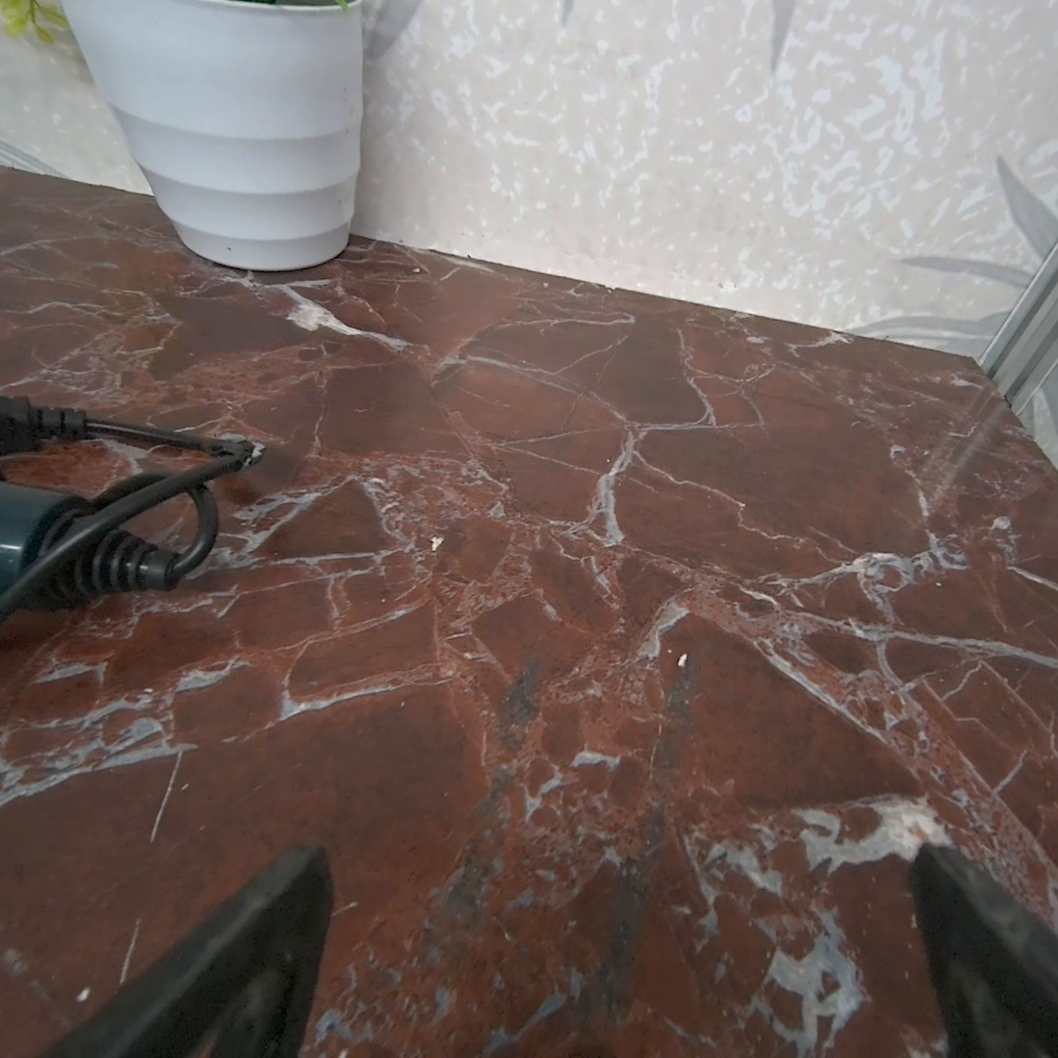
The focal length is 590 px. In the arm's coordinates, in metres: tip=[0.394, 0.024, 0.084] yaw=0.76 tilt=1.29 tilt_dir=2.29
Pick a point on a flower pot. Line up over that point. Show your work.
Flower pot: pixel (231, 85)
Spot straight below the gripper: (570, 992)
Offset right in the picture ≈ -0.180 m
Offset up in the picture ≈ 0.281 m
Picture right, in the arm's axes = (cos(yaw), sin(yaw)) = (cos(0.76), sin(0.76)) = (0.725, 0.689)
Picture up, in the arm's axes = (-sin(yaw), cos(yaw)) = (-0.689, 0.725)
Move = offset right · picture right + offset up · picture up = -0.180 · (0.725, 0.689) + 0.281 · (-0.689, 0.725) = (-0.324, 0.080) m
Goal = tip + move = (0.394, 0.024) + (-0.324, 0.080) = (0.070, 0.104) m
Length of the move = √((-0.324)² + 0.080²) = 0.334 m
Lined up before moving (within 0.02 m)? 0.334 ≥ 0.02, so no
